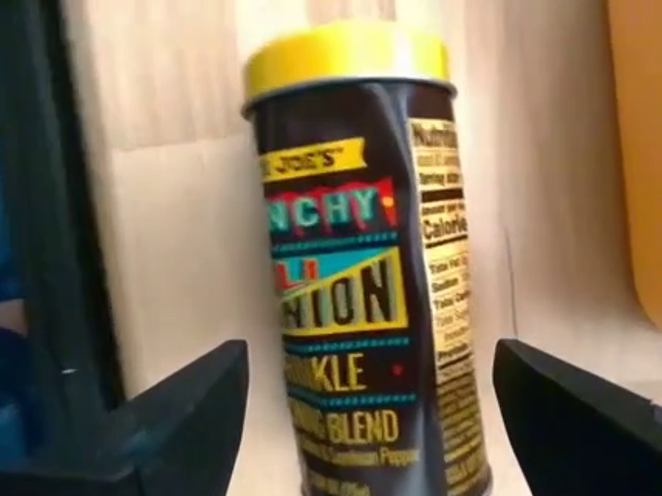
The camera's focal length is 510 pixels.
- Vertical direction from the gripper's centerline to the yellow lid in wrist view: up
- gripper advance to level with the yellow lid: 1.1 cm
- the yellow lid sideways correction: left 0.7 cm
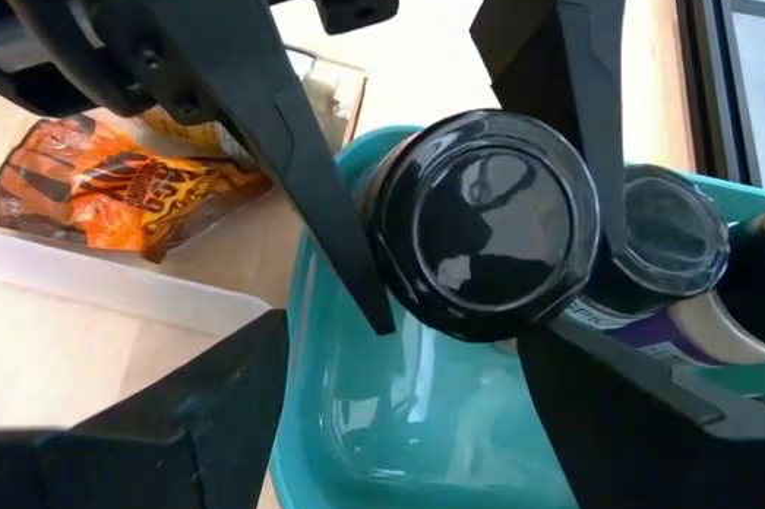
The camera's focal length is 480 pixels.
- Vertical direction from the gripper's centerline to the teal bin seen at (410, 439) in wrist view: down
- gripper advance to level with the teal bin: 7.8 cm
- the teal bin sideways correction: right 1.6 cm
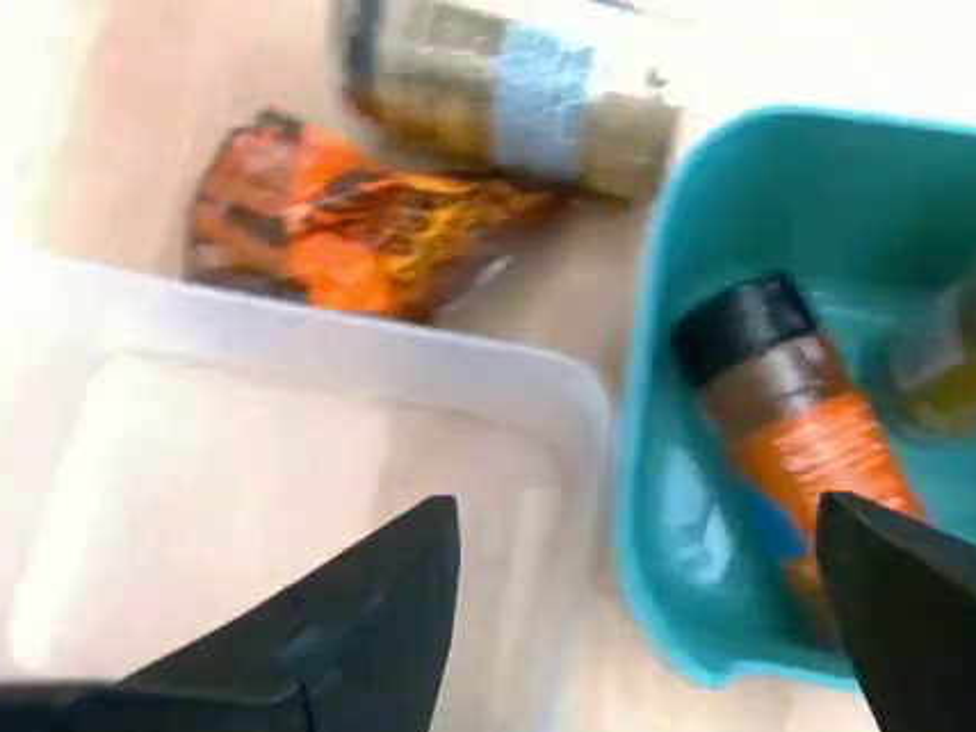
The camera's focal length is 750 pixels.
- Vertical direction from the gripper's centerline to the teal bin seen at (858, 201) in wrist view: up
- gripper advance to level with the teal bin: 13.4 cm
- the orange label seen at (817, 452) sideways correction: right 6.3 cm
